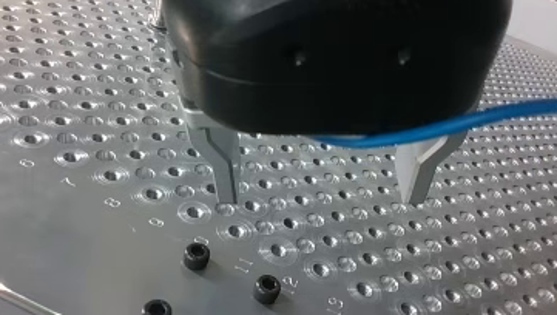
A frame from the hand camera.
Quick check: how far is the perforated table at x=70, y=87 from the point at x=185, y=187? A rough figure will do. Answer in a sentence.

It comes to 94 mm.

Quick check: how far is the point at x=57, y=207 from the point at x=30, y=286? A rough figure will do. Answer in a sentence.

It comes to 38 mm.

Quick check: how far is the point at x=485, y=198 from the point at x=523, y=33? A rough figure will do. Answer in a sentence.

It comes to 992 mm.

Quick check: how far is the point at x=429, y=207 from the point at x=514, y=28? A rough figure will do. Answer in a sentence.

It comes to 1031 mm.

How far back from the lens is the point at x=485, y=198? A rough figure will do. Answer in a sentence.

The camera is 290 mm from the point at x=485, y=198.

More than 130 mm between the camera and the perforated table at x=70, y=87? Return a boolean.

true

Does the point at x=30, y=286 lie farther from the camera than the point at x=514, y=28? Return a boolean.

false

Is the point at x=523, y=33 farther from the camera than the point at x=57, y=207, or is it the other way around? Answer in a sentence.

That would be the point at x=523, y=33.

